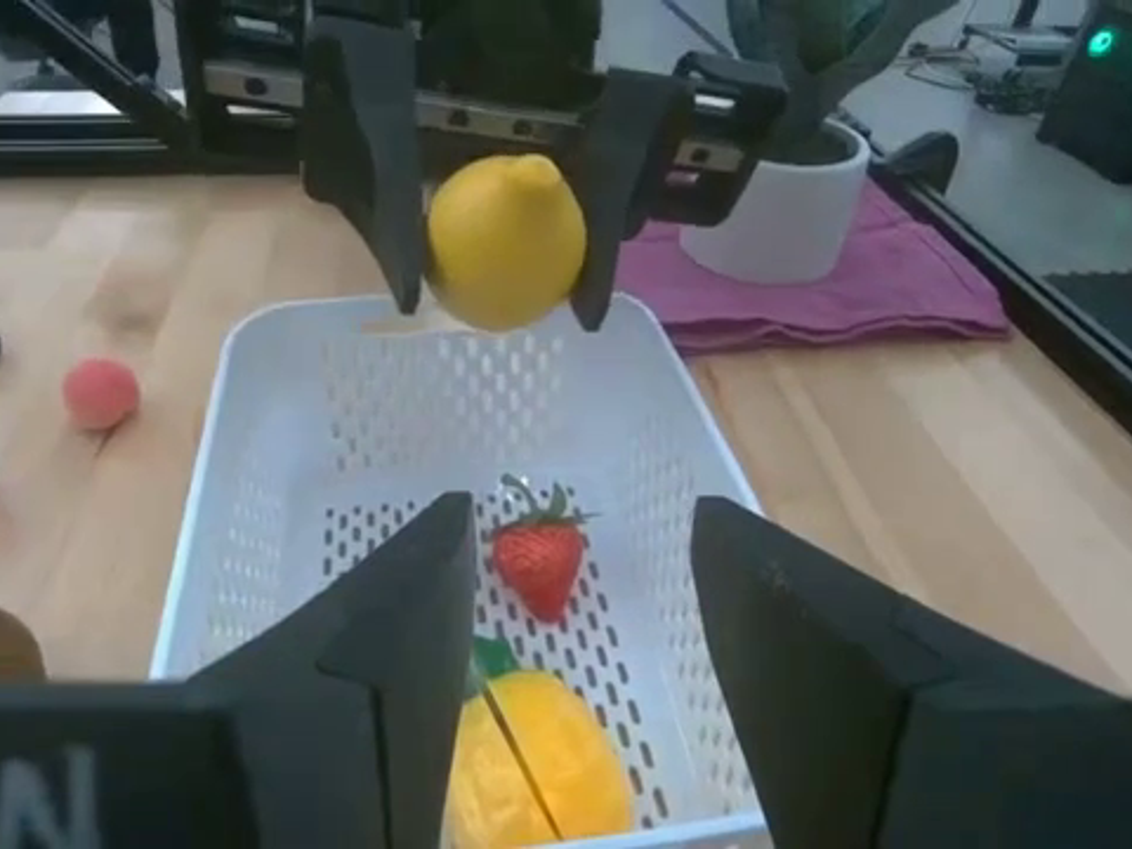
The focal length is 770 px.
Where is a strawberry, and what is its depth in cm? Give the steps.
Pixel: (536, 543)
Endpoints: (491, 542), (581, 559)
Apparent size = √((581 − 491)² + (559 − 542)²) = 92 px
Real size ≈ 3.3 cm
Distance from the camera = focal length × real size ÷ apparent size = 770 × 3.3 ÷ 92 = 27.6 cm
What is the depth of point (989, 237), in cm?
48.8
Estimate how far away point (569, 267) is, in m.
0.21
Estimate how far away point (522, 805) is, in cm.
19.4
